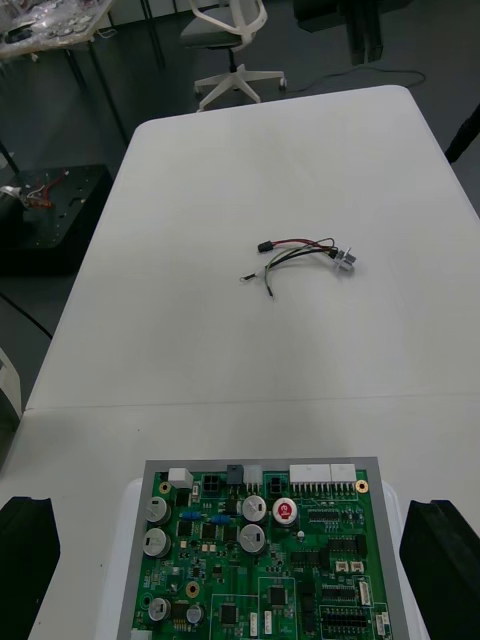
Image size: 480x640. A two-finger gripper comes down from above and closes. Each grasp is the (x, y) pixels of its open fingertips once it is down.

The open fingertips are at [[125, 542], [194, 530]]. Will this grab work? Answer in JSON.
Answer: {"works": true}

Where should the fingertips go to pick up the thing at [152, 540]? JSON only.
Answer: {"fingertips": [[132, 562], [187, 528]]}

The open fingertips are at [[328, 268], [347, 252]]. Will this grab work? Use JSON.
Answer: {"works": true}

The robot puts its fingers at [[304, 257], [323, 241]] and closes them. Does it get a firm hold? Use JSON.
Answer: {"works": true}

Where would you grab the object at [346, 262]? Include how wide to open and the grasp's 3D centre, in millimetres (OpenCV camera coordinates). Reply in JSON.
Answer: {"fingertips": [[319, 266], [334, 244]], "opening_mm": 58, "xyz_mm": [155, -111, 659]}

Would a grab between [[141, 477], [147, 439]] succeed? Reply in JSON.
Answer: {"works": false, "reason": "misses"}

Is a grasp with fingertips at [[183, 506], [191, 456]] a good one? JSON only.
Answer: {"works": true}

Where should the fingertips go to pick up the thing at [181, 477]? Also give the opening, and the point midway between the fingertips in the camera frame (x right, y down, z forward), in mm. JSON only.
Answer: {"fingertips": [[182, 501], [185, 460]], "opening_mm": 32, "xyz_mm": [-41, 129, 317]}

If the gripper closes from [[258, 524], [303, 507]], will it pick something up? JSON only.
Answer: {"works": false, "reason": "blocked"}

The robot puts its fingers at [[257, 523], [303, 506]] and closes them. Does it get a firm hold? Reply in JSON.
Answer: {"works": false, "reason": "blocked"}

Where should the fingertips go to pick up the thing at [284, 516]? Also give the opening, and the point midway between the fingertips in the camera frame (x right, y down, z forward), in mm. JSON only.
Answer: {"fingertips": [[276, 491], [285, 542]], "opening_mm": 36, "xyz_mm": [35, 146, 292]}

